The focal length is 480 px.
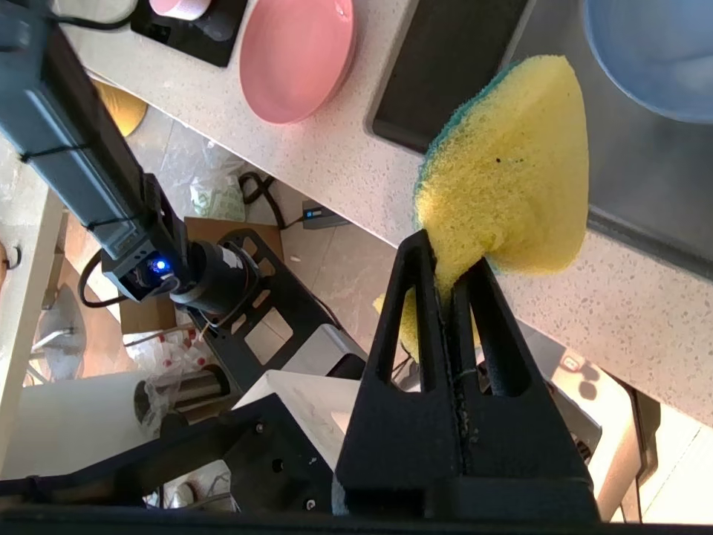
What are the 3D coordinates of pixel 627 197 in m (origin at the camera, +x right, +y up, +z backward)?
(0.327, 0.085, -0.556)

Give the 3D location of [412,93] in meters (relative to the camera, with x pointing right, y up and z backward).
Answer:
(0.071, 0.219, -0.603)

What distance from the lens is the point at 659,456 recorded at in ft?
3.508

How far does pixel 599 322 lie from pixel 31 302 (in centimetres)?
130.2

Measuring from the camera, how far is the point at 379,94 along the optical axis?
22.35 inches

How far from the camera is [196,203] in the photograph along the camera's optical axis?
210.6 centimetres

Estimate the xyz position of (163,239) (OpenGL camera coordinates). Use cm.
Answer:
(-20.6, 3.0, -53.2)

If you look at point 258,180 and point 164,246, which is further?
point 258,180

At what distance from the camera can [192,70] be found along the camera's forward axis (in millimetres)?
778

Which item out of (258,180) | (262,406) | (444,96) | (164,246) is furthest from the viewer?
(258,180)

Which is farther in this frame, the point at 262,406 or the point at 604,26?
the point at 604,26

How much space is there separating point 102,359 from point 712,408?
116.02 inches

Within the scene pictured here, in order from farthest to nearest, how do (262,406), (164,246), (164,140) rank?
(164,140) → (164,246) → (262,406)

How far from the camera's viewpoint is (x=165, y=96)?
2.691 ft

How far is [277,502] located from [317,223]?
1496 mm

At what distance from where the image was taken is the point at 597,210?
57.3cm

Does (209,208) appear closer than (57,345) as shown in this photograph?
Yes

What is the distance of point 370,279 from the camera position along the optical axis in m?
1.604

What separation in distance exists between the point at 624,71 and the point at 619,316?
196 millimetres

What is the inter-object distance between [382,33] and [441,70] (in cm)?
10.2

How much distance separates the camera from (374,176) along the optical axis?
21.27 inches

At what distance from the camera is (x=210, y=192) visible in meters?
2.059

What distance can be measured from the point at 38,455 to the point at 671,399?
1814mm
